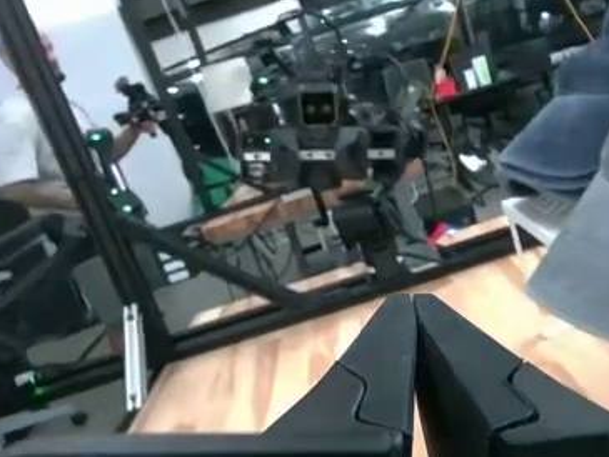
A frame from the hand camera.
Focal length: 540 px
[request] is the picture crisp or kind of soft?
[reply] it's fairly soft and blurry, especially in the background.
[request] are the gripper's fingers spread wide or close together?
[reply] they're close together, with the tips nearly touching.
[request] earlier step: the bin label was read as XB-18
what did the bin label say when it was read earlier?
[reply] XB-18
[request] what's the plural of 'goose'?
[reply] geese
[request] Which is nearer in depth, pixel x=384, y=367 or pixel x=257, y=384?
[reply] pixel x=384, y=367
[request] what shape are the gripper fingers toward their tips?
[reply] tapered and angular
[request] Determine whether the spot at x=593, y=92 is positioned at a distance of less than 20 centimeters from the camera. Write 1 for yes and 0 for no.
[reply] 0
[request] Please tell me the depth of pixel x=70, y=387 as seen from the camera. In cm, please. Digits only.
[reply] 89.4
